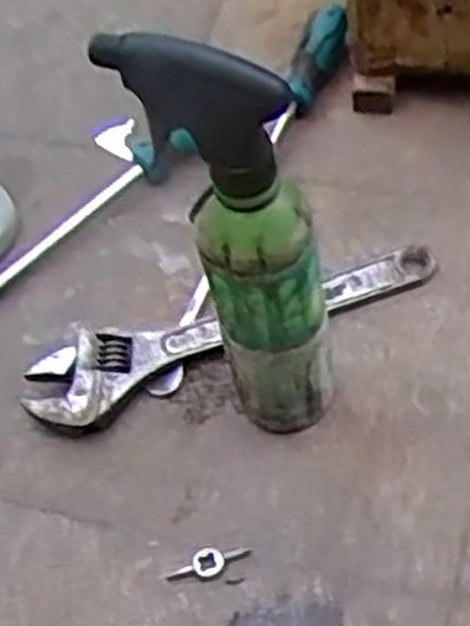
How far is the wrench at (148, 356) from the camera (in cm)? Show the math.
Opposite edges: (37, 421), (429, 246)
True size across the line of sight ≈ 28.8 cm
Size in pixels = sqrt((429 - 37)^2 + (421 - 246)^2) = 429 px
Focal length ≈ 970 px
Distance = focal length * true size / size in pixels = 970 * 28.8 / 429 = 65.1 cm
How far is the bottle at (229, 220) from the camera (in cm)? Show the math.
Opposite edges: (145, 32), (315, 424)
True size across the line of sight ≈ 23.0 cm
Size in pixels = sqrt((315 - 145)^2 + (424 - 32)^2) = 427 px
Distance = focal length * true size / size in pixels = 970 * 23.0 / 427 = 52.2 cm
